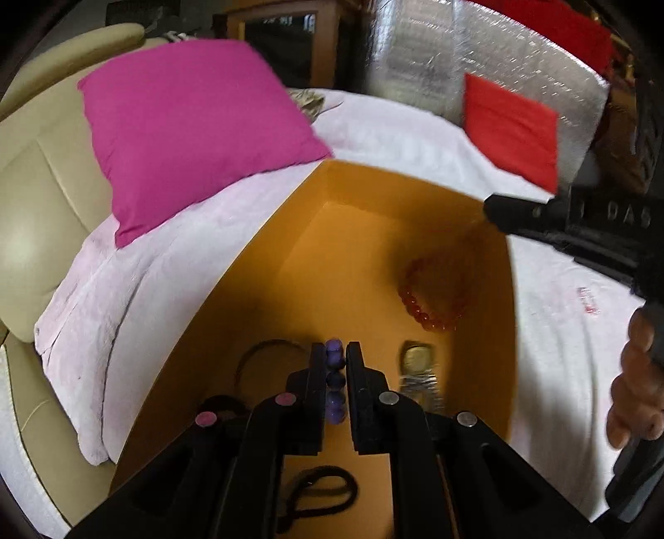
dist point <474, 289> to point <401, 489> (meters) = 0.22
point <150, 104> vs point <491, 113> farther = point <491, 113>
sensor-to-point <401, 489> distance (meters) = 0.04
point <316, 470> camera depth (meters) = 0.13
